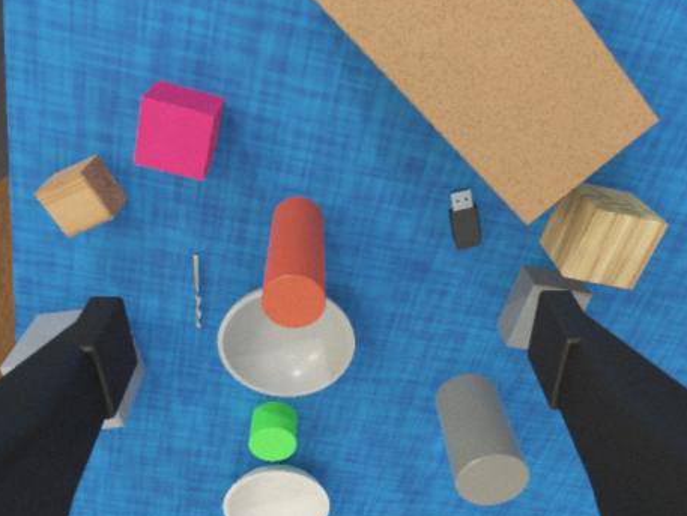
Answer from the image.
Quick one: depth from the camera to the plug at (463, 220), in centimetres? about 35.2 centimetres
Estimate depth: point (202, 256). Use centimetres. about 36.6 centimetres
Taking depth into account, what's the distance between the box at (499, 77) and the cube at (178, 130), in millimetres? about 156 millimetres
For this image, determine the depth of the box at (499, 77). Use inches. about 10.2 inches
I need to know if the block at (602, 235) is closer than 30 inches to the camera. yes
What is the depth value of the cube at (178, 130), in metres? about 0.289 metres
